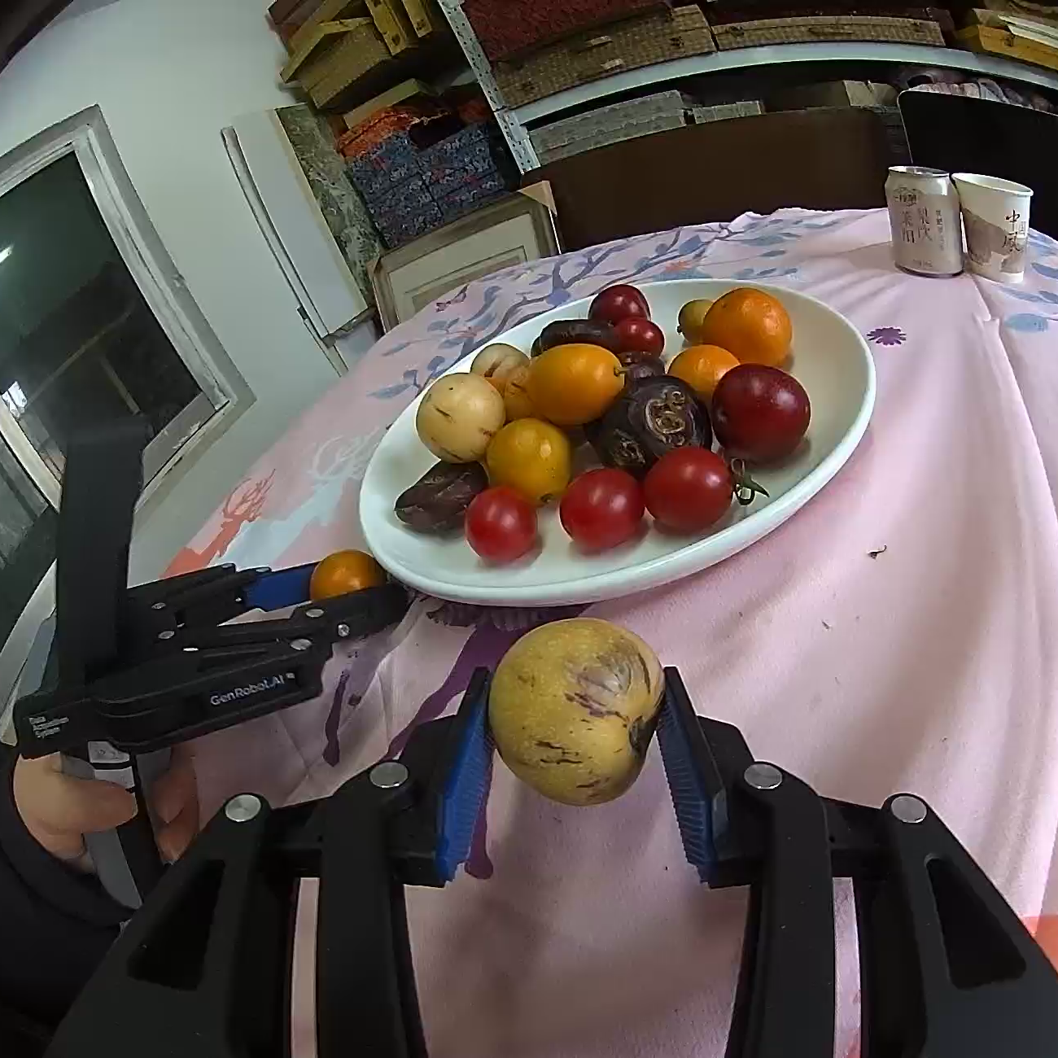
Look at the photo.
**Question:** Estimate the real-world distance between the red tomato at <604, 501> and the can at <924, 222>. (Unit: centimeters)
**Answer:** About 35.9 centimeters.

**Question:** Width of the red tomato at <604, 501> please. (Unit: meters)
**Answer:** About 0.030 meters.

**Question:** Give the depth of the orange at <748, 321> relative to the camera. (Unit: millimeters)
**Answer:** About 210 millimeters.

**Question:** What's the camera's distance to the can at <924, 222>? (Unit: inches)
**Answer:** About 9.9 inches.

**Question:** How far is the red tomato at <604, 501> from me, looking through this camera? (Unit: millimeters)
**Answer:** About 175 millimeters.

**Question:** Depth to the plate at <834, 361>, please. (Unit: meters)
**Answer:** About 0.194 meters.

